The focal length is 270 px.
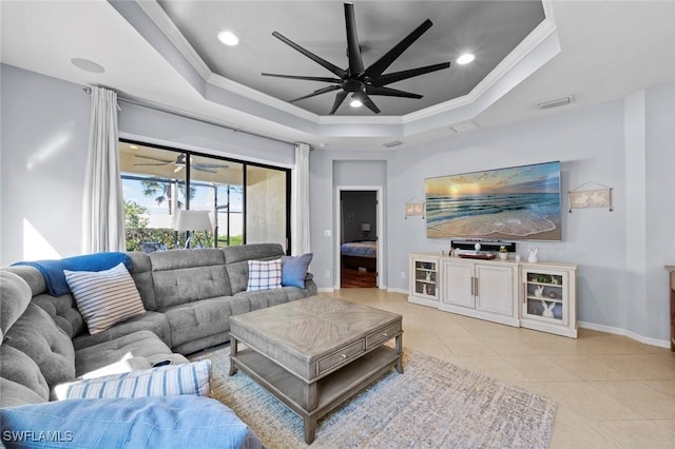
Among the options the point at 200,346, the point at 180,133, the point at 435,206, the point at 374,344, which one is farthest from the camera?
the point at 435,206

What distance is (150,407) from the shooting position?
63 centimetres

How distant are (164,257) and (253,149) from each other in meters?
2.29

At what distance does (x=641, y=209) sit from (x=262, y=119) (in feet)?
15.3

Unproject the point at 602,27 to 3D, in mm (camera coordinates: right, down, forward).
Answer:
(1963, -1456, 2025)

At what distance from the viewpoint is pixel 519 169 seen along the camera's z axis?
380cm

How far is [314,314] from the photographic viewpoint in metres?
2.35

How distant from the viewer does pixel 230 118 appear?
12.5ft

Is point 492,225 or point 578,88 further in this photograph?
point 492,225

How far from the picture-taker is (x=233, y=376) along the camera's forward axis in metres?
2.30

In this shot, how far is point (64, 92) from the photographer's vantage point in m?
2.78

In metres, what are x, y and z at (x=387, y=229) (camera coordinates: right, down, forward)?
(1.01, 0.10, 5.51)

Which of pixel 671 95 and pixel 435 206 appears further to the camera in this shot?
pixel 435 206

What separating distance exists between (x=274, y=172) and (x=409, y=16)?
11.3 ft

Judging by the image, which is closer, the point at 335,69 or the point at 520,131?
the point at 335,69

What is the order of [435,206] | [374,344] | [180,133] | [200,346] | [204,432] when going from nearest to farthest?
[204,432], [374,344], [200,346], [180,133], [435,206]

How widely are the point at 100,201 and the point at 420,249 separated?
462cm

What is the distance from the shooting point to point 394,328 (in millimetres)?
2268

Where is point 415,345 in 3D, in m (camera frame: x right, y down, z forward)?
(0.83, 1.30, 2.94)

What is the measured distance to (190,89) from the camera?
9.69ft

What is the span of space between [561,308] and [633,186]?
62.3 inches

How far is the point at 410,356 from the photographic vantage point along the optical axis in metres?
2.64

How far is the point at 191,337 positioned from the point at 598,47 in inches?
170
